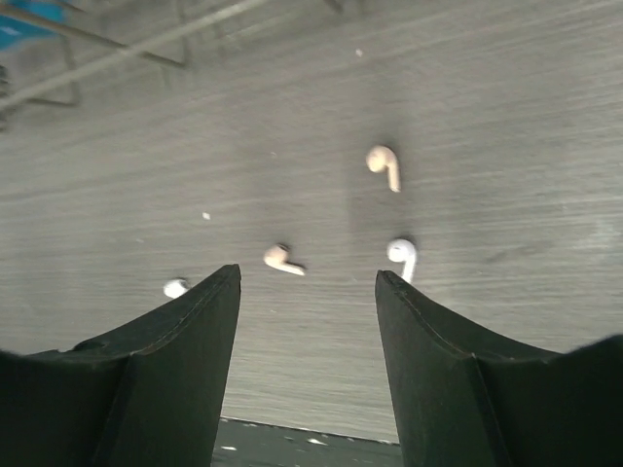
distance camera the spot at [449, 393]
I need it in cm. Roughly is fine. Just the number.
7
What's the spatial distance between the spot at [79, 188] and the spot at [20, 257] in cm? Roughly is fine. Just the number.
13
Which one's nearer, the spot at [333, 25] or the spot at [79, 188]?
spot at [333, 25]
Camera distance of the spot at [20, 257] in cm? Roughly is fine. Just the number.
42
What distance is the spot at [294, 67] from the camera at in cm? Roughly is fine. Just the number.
27
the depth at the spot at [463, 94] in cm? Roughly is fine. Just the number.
23
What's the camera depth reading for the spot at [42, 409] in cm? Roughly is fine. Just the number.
5
